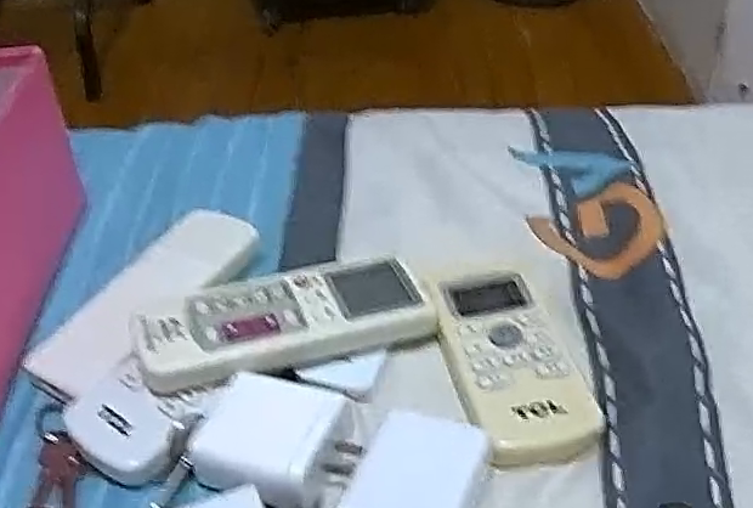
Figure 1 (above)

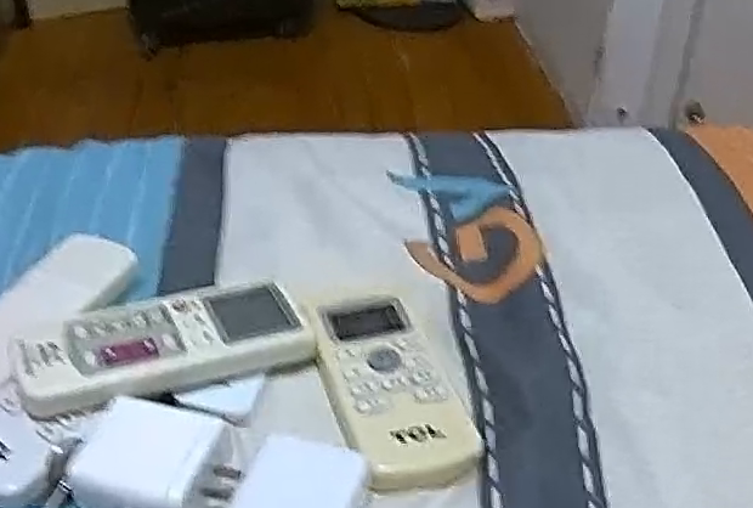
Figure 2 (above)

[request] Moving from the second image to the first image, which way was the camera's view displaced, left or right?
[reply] Left.
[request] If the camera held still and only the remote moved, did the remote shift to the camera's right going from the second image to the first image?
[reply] Yes.
